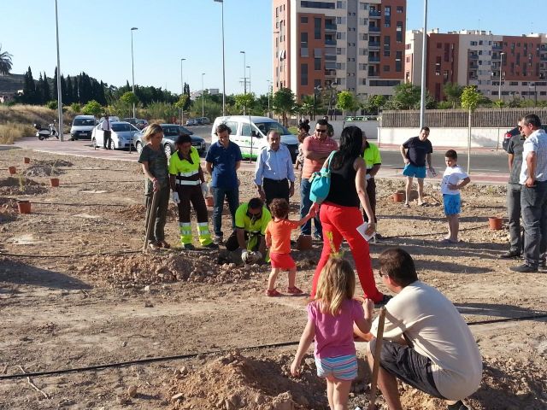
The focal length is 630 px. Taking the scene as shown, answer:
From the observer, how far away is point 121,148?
107 ft

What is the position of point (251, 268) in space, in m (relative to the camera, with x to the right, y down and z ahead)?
(-0.27, 0.80, 7.93)

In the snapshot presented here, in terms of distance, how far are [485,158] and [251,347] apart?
77.1 ft

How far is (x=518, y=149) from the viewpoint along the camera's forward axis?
26.9 ft

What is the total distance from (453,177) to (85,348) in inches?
224

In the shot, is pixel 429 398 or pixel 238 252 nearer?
pixel 429 398

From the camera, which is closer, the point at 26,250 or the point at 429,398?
the point at 429,398

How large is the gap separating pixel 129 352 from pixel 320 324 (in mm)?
2060

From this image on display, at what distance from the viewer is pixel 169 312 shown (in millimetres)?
6340

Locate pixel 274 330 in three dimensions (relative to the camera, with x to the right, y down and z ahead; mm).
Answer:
(12, 1146, 5719)

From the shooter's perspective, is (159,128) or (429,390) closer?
(429,390)

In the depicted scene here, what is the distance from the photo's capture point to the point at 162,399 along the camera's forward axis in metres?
4.37

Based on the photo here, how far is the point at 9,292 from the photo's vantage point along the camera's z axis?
6.92 metres

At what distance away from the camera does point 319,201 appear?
19.3ft

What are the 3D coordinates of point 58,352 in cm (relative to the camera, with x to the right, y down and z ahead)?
(-178, 122, 520)

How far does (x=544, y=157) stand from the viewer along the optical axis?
7332 mm

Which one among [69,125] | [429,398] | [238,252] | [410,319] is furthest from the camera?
[69,125]

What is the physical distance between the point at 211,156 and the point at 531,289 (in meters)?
4.56

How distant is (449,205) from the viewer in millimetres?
8977

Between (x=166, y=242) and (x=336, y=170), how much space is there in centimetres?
408

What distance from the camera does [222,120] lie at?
26.5 m

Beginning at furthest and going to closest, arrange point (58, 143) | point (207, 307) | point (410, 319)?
point (58, 143) > point (207, 307) > point (410, 319)

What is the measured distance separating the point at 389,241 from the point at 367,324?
18.9ft
